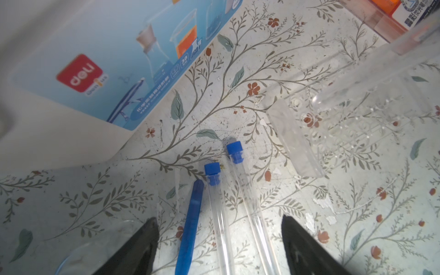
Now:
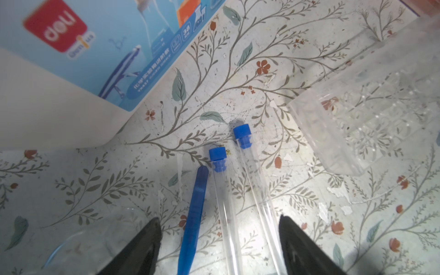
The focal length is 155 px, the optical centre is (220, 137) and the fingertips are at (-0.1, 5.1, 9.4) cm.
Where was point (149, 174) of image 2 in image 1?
[149, 187]
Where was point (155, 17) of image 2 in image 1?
[157, 54]
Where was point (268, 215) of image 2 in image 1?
[258, 226]
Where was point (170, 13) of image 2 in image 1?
[170, 50]
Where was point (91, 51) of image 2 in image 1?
[104, 88]
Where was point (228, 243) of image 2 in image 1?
[222, 252]
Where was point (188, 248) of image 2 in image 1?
[184, 257]
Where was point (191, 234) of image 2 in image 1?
[187, 244]
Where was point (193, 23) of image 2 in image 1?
[191, 53]
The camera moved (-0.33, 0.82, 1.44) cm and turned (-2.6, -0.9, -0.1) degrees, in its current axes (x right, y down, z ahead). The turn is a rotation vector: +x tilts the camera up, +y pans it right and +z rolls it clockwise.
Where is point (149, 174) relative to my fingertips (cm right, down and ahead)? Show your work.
In image 1: (149, 187)
Lens distortion: small
With the camera's turn undone = (149, 187) rotated by (2.6, 0.9, 0.1) degrees = (153, 179)
Parallax in y = 179 - 174 = 5 px, too small to triangulate
Depth ~ 14.7 cm
Right of the camera ~ -6.7 cm
Down from the camera ~ 3.3 cm
Offset = (right, down, depth) - fingertips = (-6.7, 3.3, 14.7) - (-0.1, 5.1, 9.4) = (-6.6, -1.8, 5.3) cm
Between the fingers? no
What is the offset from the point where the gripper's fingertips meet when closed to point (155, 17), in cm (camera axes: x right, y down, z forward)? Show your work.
In image 1: (157, 54)
Lens distortion: small
With the camera's turn undone = (157, 54) rotated by (2.6, 0.9, 0.1) degrees = (158, 45)
Parallax in y = 45 - 17 = 28 px
Pixels from centre = 45 - 137 = -92 px
Depth = (focal length * move down - pixels from centre * move ahead) / parallax = (155 * 0.82 - (-92) * 1.44) / 28 = (127.1 - (-132.48)) / 28 = 259.58 / 28 = 9.3 cm
Right of the camera ~ -3.9 cm
Down from the camera ~ -6.8 cm
Offset = (right, down, depth) - fingertips = (-3.9, -6.8, 9.3) - (-0.1, 5.1, 9.4) = (-3.8, -11.9, -0.1) cm
Between the fingers? no
